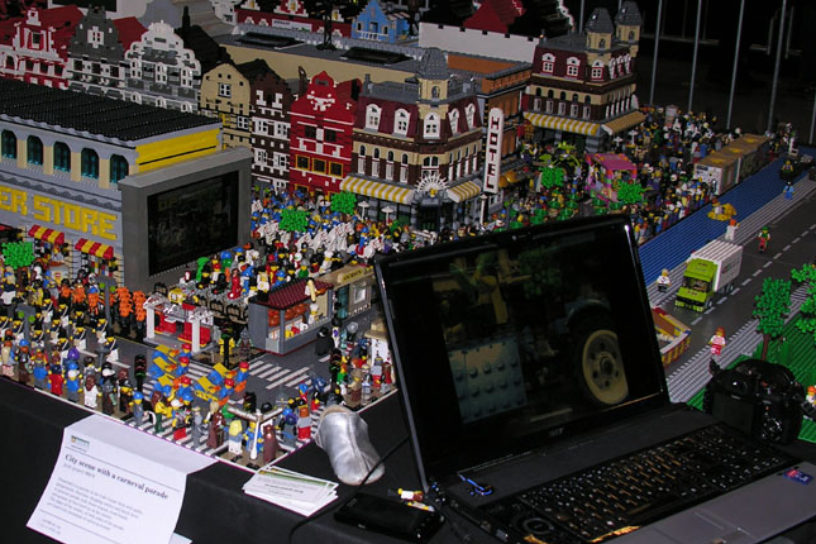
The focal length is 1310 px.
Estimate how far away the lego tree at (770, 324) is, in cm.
199.3
